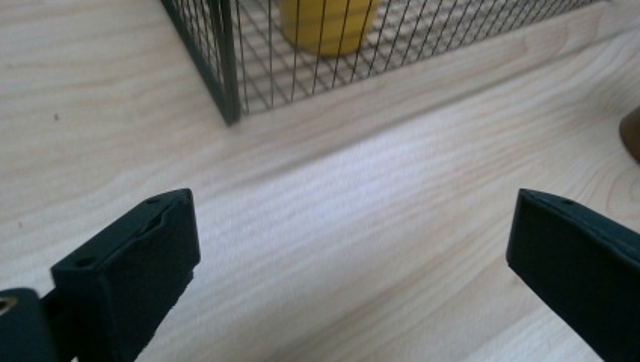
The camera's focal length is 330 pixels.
far object pixel (110, 174) vs the yellow cup near (328, 26): yellow cup near (328, 26)
more distant: pixel (289, 64) or pixel (101, 162): pixel (289, 64)
camera-to-pixel (572, 204) distance (centimetres): 7.4
pixel (444, 121) distance from viewpoint (centimetres): 19.5
